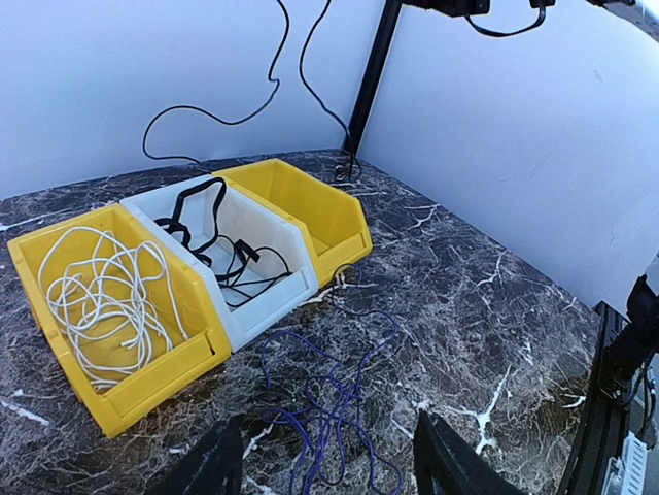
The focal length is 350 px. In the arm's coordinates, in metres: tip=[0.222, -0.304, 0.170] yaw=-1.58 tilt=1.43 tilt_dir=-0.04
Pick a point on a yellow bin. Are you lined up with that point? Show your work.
Yellow bin: pixel (115, 407)
Spot straight below the gripper: below the image
Error right in the image ≈ -0.110 m
Error up in the image ≈ 0.053 m
Image right, in the arm's axes = (cos(yaw), sin(yaw)) = (cos(-1.58), sin(-1.58)) = (-0.009, -1.000)
Image up, in the arm's axes = (-sin(yaw), cos(yaw)) = (1.000, -0.009)
Move = error right * image right + error up * image up = -0.110 * (-0.009, -1.000) + 0.053 * (1.000, -0.009) = (0.054, 0.110) m
Goal = tip + move = (0.222, -0.304) + (0.054, 0.110) = (0.276, -0.194) m
Length of the move = sqrt(0.054^2 + 0.110^2) = 0.123 m
Lined up (within 0.02 m)? 0.123 >= 0.02, so no
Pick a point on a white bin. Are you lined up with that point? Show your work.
White bin: pixel (243, 219)
Spot straight below the gripper: below the image
Error right in the image ≈ -0.067 m
Error up in the image ≈ 0.281 m
Image right, in the arm's axes = (cos(yaw), sin(yaw)) = (cos(-1.58), sin(-1.58)) = (-0.009, -1.000)
Image up, in the arm's axes = (-sin(yaw), cos(yaw)) = (1.000, -0.009)
Move = error right * image right + error up * image up = -0.067 * (-0.009, -1.000) + 0.281 * (1.000, -0.009) = (0.282, 0.064) m
Goal = tip + move = (0.222, -0.304) + (0.282, 0.064) = (0.504, -0.240) m
Length of the move = sqrt(0.282^2 + 0.064^2) = 0.289 m
Lined up (within 0.02 m)? 0.289 >= 0.02, so no
